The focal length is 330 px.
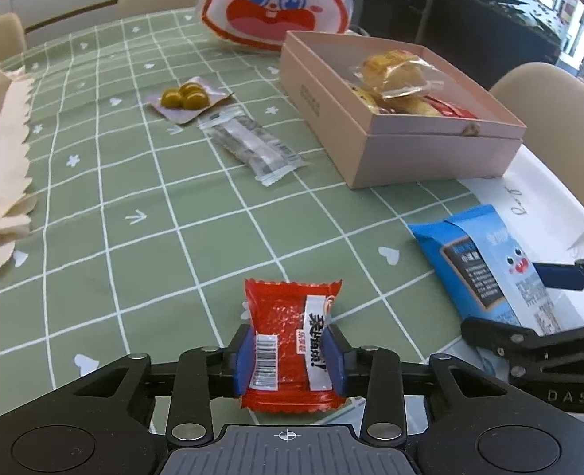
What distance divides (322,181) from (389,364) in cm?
18.9

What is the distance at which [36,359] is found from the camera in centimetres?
14.0

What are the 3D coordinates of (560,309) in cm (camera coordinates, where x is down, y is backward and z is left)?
(5.7, -20.8, -22.9)

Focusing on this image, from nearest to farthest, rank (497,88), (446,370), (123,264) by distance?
(446,370) → (123,264) → (497,88)

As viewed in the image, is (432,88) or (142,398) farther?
(432,88)

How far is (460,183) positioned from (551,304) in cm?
14.6

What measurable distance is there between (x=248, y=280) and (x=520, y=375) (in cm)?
14.4

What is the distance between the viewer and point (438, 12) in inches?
67.68

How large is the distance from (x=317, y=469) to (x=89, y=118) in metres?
0.38

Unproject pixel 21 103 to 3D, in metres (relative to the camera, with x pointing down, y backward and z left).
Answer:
(-0.195, -0.319, 0.375)

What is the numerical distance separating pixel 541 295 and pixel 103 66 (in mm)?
586

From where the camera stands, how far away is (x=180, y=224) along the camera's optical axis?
0.22m

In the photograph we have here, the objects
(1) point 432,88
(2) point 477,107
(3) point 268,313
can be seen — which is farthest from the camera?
(2) point 477,107

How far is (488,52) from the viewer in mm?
1550

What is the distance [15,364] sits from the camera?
13.5 centimetres

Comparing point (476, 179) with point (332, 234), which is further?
point (476, 179)

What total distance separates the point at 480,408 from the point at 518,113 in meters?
0.78

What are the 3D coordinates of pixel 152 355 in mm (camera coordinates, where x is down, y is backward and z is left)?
(62, -157, 74)

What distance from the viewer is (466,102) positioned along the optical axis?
0.34 meters

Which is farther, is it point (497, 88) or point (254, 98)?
point (497, 88)

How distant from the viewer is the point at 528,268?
0.646ft

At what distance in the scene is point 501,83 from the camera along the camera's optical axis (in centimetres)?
60.3

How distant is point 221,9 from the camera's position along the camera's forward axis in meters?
0.38
